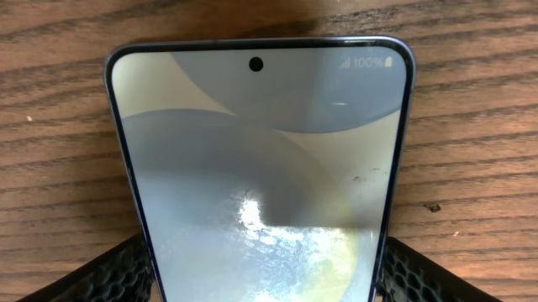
**Check the distance from my fingertips to the phone located at (261,121).**
1.9 inches.

